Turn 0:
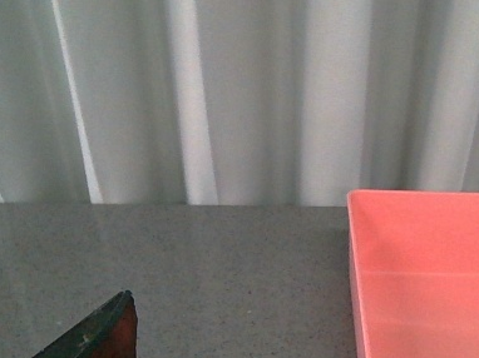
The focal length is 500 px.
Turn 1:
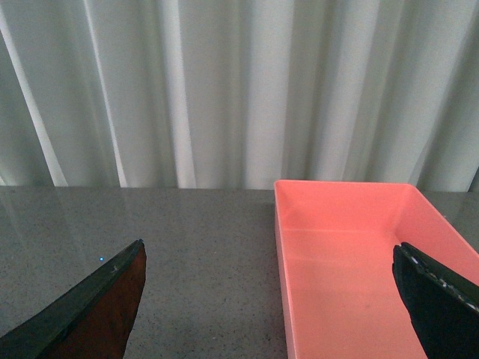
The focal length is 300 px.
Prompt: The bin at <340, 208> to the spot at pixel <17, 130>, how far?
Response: 0.724 metres

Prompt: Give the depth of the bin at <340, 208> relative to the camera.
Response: 0.547 metres

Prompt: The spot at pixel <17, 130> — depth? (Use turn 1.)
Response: 0.673 metres

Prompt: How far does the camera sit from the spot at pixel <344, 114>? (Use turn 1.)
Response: 0.609 metres

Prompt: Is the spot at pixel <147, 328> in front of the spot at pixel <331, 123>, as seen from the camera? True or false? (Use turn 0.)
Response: True

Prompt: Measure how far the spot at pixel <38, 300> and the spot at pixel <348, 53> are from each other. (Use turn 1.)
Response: 0.658 metres

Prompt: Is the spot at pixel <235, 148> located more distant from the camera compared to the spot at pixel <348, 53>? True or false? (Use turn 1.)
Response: True

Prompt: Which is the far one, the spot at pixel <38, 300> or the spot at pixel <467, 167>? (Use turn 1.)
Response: The spot at pixel <467, 167>

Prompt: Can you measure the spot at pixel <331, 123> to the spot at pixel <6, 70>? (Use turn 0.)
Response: 0.427 metres

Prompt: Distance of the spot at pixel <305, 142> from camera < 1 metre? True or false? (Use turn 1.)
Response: True

